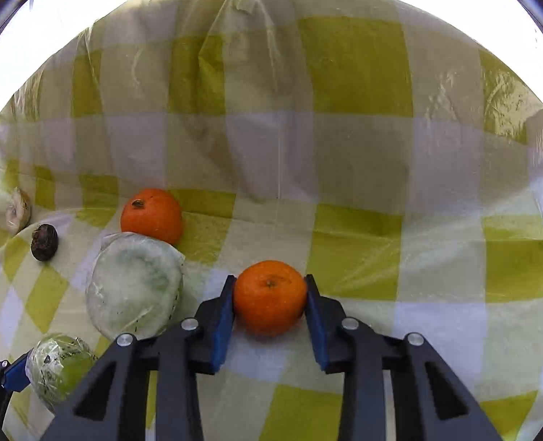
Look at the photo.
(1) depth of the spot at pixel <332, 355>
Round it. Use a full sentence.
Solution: From the look of it, the spot at pixel <332, 355> is 7 cm from the camera.
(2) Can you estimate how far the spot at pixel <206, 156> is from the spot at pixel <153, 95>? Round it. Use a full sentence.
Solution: Going straight from the spot at pixel <153, 95> to the spot at pixel <206, 156> covers 6 cm.
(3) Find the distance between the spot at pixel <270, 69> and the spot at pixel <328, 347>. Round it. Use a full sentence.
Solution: Measured in 3D, the distance from the spot at pixel <270, 69> to the spot at pixel <328, 347> is 14 cm.
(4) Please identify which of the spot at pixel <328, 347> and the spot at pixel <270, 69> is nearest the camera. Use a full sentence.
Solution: In the comparison between the spot at pixel <328, 347> and the spot at pixel <270, 69>, the closer to the camera is the spot at pixel <328, 347>.
